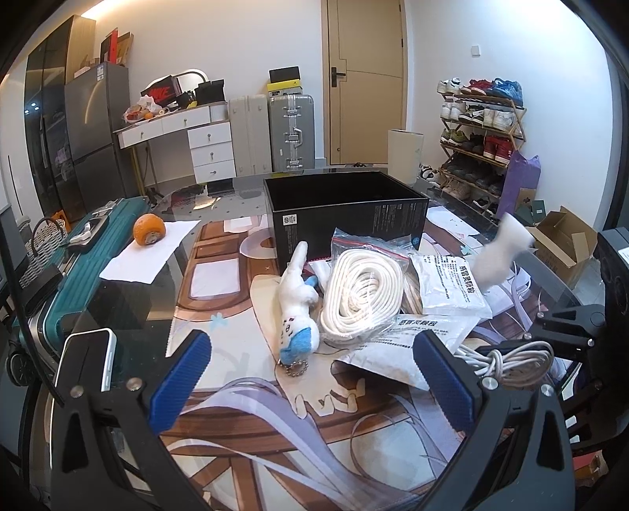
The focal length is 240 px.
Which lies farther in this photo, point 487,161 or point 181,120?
point 181,120

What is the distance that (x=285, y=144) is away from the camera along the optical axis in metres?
1.718

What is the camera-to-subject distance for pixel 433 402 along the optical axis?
13.5 centimetres

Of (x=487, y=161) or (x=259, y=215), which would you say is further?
(x=487, y=161)

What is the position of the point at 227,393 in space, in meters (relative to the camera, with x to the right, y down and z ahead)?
(-0.062, 0.095, 0.146)

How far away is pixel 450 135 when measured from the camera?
142.0cm

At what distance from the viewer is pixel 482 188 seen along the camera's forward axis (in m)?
1.267

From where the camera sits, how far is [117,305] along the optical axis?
21.4 cm

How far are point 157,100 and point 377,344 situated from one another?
2.350 m

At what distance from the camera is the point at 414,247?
11.15 inches

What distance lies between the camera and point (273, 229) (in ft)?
0.782

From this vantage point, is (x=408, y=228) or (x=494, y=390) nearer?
(x=494, y=390)

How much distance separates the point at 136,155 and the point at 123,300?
2231 mm

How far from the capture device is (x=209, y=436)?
11.7 cm

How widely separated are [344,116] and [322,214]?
237.2cm

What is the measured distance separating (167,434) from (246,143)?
1.911m

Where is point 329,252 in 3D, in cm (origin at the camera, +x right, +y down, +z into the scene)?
(1.7, -0.9, 25.4)

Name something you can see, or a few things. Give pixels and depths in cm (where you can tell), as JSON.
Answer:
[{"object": "table", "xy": [130, 299], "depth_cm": 22.4}, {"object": "small plush toy", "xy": [297, 307], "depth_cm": 18.2}, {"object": "bagged white rope coil", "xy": [364, 291]}, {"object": "black box", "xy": [346, 212], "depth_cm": 23.2}]
